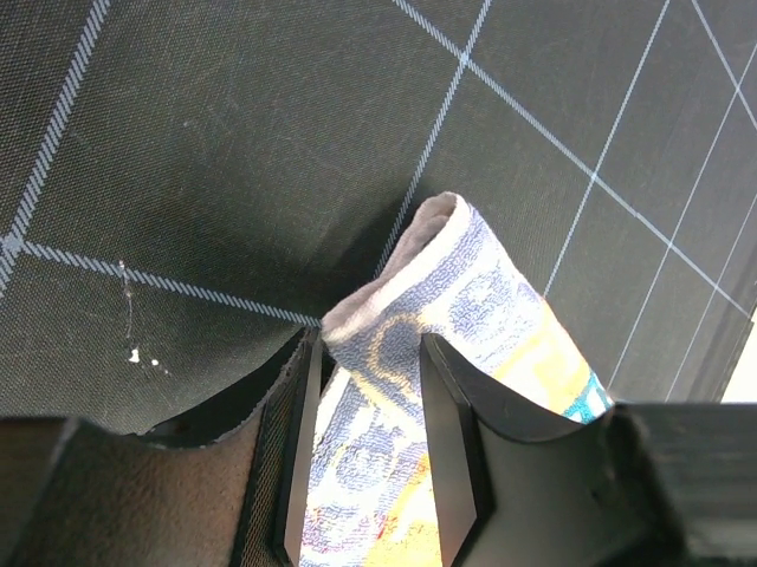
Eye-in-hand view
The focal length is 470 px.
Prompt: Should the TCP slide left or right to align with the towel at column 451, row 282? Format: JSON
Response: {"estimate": "right"}

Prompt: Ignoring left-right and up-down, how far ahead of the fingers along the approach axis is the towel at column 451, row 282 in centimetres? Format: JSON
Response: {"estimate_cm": 1.6}

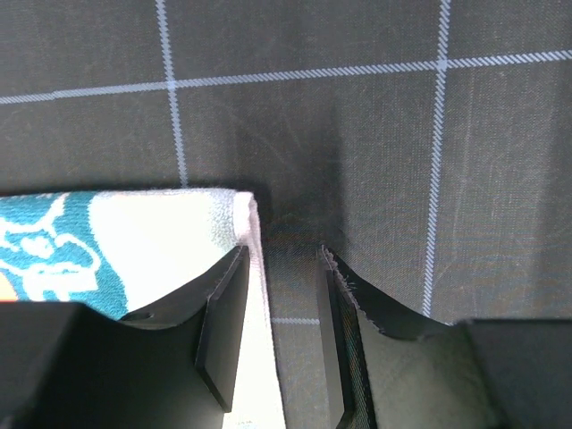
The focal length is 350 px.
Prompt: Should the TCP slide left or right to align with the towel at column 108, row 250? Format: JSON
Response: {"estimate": "left"}

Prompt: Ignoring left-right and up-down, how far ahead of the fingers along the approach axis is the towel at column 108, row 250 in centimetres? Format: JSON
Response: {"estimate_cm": 0.9}

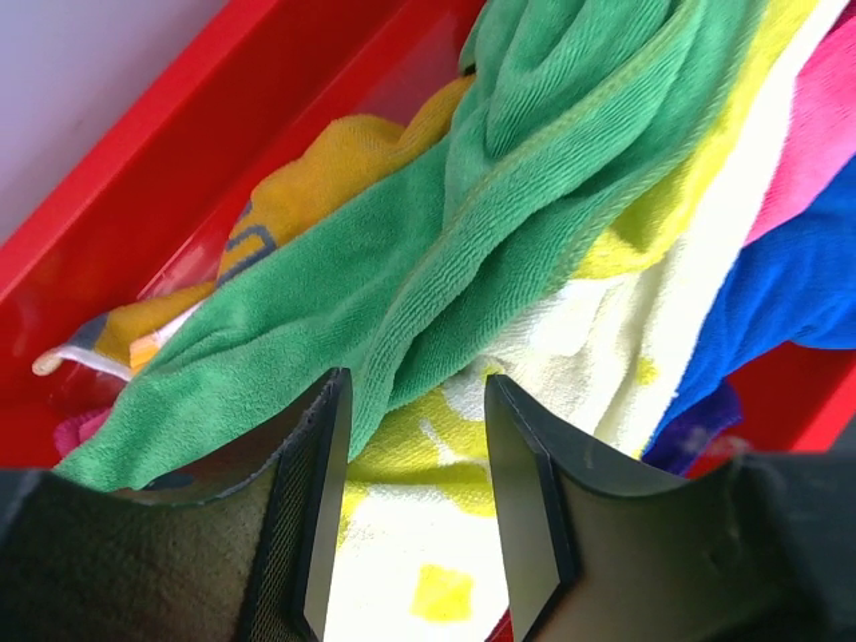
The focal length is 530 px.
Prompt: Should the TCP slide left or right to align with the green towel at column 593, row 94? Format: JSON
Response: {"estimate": "right"}

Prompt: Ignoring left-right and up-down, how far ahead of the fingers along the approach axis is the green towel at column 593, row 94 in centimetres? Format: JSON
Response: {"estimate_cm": 6.5}

